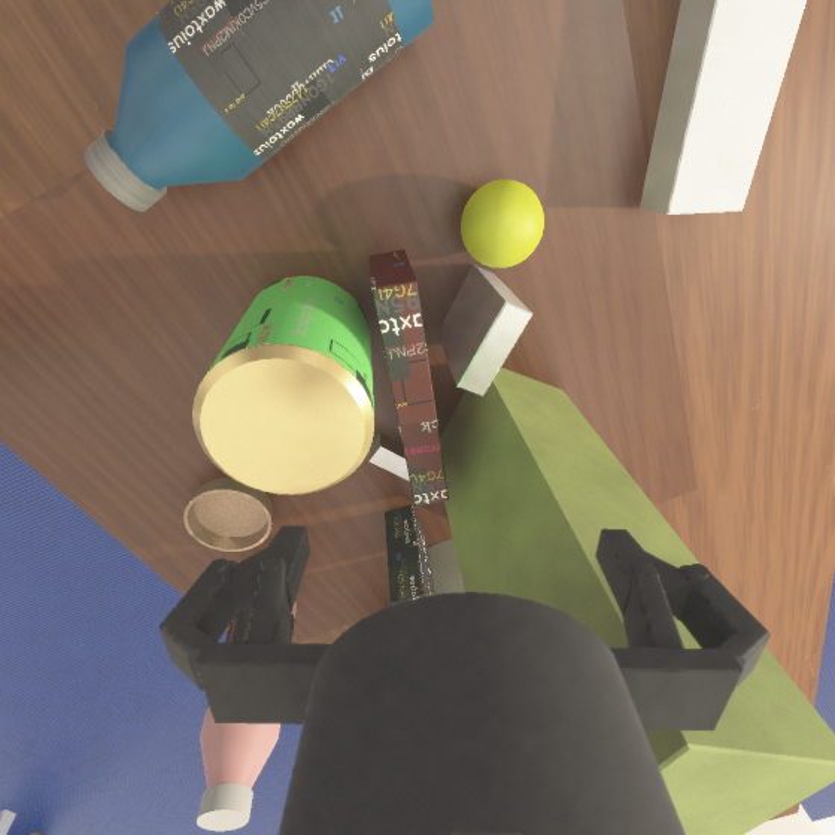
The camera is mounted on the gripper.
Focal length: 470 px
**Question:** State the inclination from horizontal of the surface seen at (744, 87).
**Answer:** 0 deg

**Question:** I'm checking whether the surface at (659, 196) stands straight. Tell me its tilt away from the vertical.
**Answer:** 0 deg

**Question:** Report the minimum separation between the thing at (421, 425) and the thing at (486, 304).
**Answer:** 12 mm

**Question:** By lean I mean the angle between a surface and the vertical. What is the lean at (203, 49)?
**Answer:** 77 deg

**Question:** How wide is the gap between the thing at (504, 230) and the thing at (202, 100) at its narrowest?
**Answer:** 67 mm

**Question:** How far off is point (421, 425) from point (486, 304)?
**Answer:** 70 mm

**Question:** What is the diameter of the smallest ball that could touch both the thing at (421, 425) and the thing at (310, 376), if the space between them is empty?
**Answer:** 8 mm

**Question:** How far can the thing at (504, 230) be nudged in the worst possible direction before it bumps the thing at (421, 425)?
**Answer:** 30 mm

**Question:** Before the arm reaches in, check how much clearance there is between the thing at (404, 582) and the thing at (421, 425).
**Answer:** 58 mm

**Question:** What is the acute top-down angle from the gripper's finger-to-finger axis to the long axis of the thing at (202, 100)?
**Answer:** 33 deg

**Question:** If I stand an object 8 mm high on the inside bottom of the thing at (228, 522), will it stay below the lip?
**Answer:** Yes

